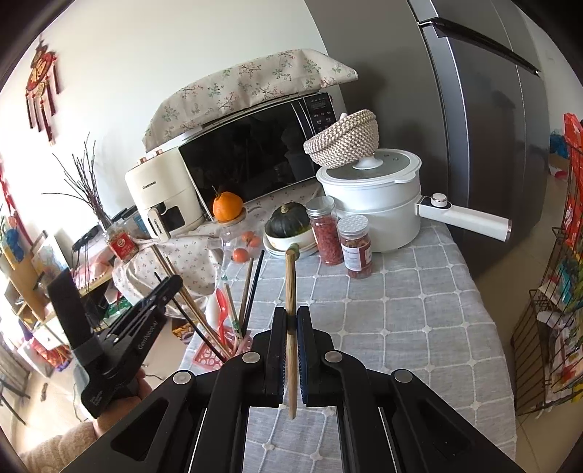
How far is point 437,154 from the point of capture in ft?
1.522

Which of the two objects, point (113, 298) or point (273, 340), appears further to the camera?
point (113, 298)

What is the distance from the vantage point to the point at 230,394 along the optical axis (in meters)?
0.057

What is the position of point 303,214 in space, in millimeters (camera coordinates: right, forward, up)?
(29, 542, 54)

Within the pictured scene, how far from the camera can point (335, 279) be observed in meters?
0.456

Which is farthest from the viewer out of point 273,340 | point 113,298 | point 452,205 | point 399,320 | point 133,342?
point 113,298

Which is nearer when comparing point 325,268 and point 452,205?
point 452,205

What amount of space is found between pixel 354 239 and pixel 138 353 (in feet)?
1.178

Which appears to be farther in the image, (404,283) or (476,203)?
(476,203)

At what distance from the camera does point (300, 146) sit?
1.996 ft

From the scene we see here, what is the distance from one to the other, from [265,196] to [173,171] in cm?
31.1

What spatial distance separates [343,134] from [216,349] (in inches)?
17.22

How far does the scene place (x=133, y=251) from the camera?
70.6 centimetres

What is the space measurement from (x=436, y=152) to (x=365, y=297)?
414 millimetres

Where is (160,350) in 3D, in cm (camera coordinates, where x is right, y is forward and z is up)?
(-60.8, 81.1, -51.2)

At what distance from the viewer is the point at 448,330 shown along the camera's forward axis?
0.270m

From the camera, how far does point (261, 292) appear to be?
489 mm

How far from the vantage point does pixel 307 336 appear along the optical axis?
9.2cm

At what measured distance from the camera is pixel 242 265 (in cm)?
59.6

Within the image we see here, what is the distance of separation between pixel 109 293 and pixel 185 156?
0.789 metres

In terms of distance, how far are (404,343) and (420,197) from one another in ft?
0.965

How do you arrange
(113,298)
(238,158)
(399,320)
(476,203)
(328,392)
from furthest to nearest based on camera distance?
(113,298) → (238,158) → (476,203) → (399,320) → (328,392)

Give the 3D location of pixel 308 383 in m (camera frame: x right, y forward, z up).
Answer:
(0.006, 0.065, -0.050)
